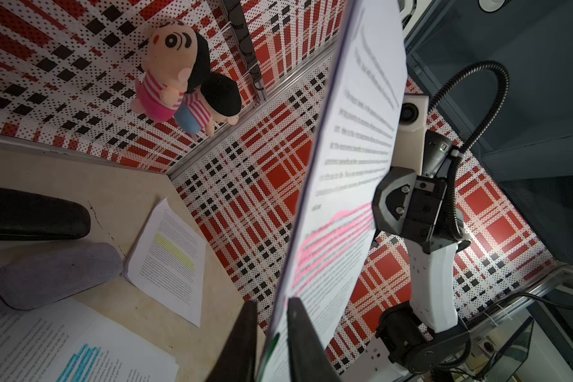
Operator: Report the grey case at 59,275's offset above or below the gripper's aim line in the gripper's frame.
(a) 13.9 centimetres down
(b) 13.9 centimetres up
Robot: (a)
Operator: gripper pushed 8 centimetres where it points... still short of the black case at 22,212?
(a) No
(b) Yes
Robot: (b)
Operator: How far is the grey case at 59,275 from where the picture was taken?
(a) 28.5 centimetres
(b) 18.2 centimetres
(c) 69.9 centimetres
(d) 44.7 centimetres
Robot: (a)
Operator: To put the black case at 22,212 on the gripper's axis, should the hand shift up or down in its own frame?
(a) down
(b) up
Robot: (a)
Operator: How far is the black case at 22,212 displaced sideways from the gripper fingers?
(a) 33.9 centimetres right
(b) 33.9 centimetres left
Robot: (b)
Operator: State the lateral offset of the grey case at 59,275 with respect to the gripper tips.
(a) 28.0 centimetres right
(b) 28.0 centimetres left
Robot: (b)
